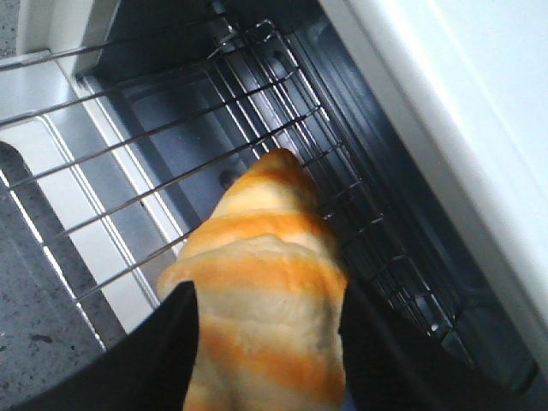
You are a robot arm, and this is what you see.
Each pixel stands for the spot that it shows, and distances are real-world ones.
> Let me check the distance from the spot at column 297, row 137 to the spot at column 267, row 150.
3 cm.
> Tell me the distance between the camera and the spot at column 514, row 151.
9 cm.
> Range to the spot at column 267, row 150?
29 cm.
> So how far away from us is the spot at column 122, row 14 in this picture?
19 cm.
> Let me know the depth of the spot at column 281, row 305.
12 cm.
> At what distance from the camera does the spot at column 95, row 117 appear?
21 cm.
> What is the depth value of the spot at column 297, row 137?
31 cm.
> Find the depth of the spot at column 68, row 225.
19 cm.
